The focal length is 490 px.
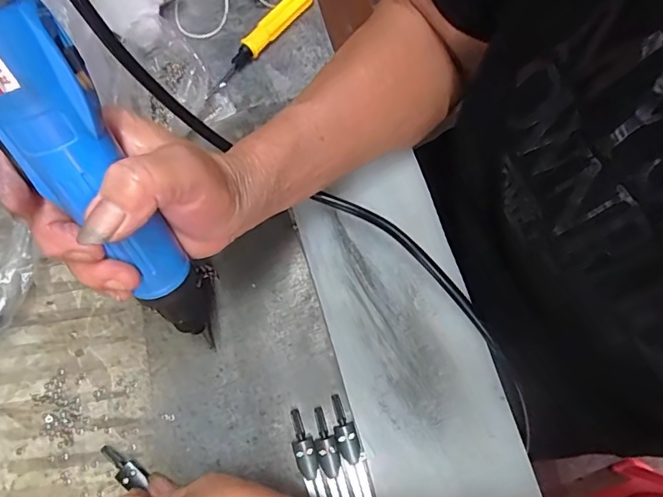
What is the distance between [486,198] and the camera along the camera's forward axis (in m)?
0.323

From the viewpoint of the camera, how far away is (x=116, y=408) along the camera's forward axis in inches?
12.18

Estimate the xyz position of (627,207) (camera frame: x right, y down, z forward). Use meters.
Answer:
(0.131, -0.018, 0.228)

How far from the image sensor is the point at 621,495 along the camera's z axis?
0.735 metres

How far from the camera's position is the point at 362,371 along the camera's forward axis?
12.19 inches

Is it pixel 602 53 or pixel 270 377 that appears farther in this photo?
pixel 270 377

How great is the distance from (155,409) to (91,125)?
195 mm

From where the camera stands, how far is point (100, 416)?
308mm

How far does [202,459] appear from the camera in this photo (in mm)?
299

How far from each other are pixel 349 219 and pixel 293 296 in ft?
0.210

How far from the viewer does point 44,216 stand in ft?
0.684

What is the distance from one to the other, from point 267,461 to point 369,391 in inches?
3.05

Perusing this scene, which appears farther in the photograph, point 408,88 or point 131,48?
point 131,48

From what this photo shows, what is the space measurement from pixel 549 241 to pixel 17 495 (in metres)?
0.350

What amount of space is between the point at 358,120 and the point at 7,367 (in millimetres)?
279

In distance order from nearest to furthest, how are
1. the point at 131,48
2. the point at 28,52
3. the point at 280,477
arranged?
1. the point at 28,52
2. the point at 280,477
3. the point at 131,48

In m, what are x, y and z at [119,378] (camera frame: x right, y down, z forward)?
(-0.141, 0.086, 0.315)

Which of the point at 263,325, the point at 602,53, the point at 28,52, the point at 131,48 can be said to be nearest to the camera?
the point at 28,52

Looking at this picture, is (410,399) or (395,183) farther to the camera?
(395,183)

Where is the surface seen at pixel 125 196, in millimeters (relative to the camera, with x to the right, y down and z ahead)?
(-80, -20, 189)

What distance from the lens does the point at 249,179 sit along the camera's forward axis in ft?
0.833

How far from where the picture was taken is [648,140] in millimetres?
212

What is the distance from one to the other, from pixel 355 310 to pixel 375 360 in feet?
0.112
